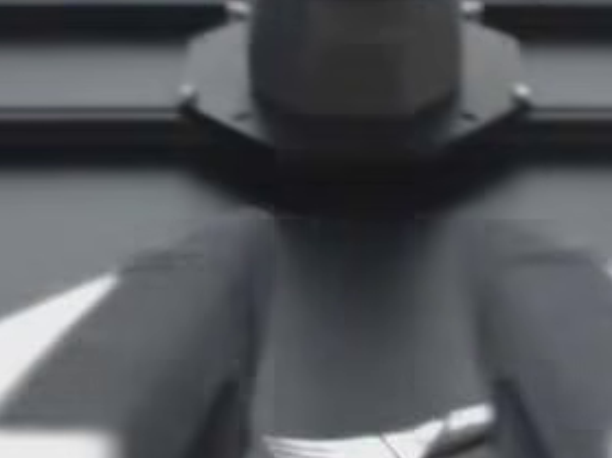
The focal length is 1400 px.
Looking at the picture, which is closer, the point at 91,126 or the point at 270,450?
the point at 270,450

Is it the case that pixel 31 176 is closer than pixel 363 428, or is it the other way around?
pixel 363 428

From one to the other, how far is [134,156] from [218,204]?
0.07 metres

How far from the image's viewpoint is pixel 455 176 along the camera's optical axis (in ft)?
2.47

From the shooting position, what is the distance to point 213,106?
2.555ft

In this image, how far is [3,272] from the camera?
0.69 metres

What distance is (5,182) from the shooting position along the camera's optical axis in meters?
0.76

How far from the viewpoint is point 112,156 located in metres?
0.78

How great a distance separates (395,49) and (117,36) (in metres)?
0.24

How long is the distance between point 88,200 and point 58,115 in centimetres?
7.2

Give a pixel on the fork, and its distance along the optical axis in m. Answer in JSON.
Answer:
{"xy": [378, 450], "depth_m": 0.568}

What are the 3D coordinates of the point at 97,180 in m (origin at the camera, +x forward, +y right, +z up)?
(0.757, -0.111, 0.026)

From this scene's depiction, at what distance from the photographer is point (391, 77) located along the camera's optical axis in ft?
2.47

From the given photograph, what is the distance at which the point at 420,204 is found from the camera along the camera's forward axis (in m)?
0.73

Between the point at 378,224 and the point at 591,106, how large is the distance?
0.16 metres

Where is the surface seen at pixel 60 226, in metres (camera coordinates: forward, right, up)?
(0.721, -0.124, 0.001)

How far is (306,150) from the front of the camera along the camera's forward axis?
2.427 ft
